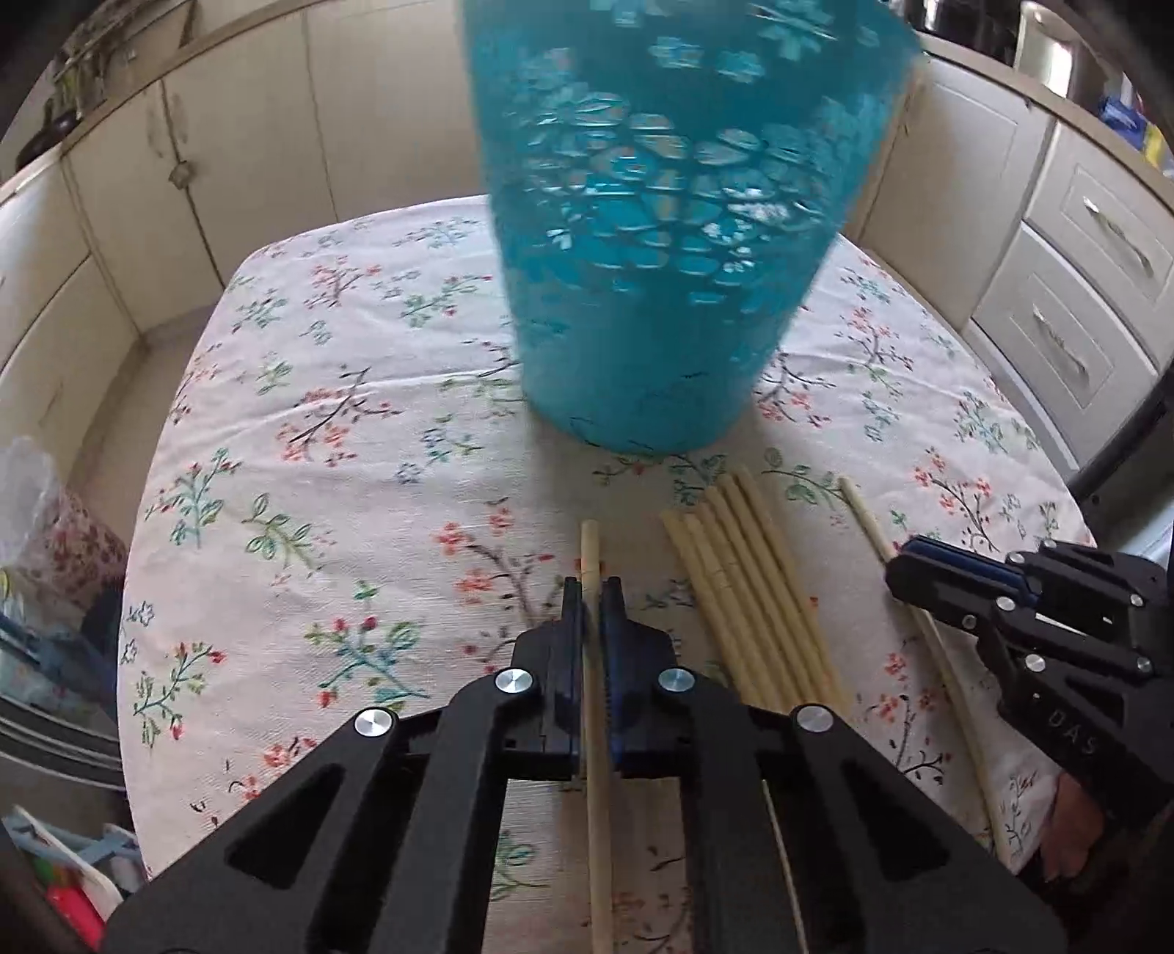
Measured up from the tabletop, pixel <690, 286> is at 7.4 cm.
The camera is 13.1 cm above the tabletop.
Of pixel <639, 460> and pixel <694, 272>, pixel <694, 272> is higher.
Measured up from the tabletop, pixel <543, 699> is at 4.3 cm.
